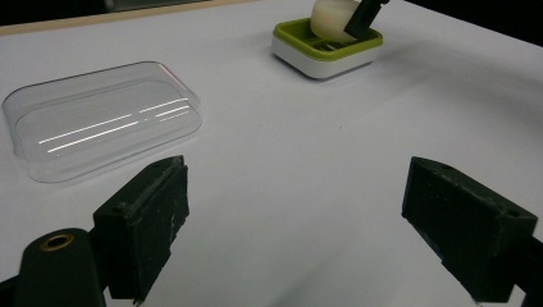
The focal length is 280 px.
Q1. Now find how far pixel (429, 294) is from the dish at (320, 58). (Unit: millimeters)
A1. 239 millimeters.

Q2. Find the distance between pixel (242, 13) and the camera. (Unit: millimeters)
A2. 460 millimeters.

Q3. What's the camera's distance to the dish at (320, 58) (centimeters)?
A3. 30.5 centimeters.

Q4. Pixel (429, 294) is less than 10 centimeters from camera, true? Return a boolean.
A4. False

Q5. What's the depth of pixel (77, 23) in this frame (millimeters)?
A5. 366 millimeters.

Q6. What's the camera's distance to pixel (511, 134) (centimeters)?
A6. 30.0 centimeters.

